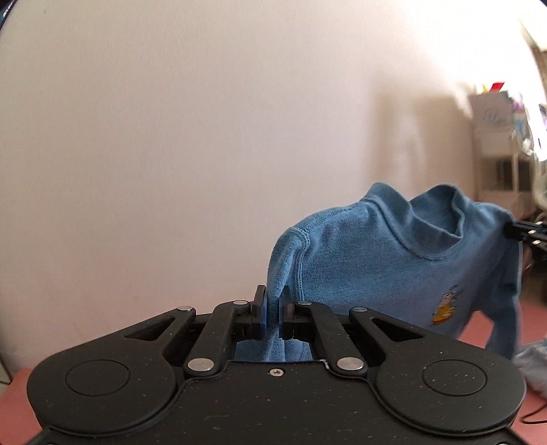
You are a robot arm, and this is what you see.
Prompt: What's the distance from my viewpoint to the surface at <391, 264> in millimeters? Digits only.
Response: 156

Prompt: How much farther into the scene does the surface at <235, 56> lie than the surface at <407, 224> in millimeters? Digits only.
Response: 289

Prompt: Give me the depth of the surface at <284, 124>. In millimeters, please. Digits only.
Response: 519

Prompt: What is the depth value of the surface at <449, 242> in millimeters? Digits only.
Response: 161

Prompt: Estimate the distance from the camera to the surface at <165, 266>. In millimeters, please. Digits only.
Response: 492

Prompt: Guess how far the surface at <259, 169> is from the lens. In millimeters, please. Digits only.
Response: 521

